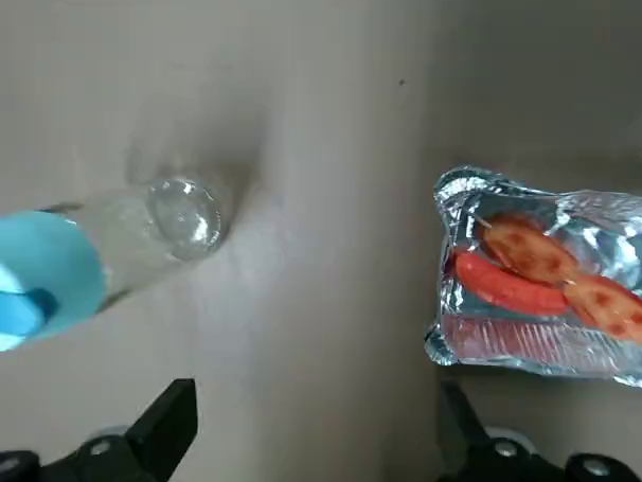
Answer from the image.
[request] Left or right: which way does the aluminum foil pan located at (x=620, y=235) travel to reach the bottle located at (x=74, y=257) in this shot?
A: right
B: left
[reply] B: left
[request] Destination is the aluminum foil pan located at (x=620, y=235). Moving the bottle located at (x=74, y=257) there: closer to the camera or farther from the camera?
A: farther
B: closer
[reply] A: farther
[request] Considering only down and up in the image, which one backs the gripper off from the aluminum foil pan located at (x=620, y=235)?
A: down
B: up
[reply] A: down
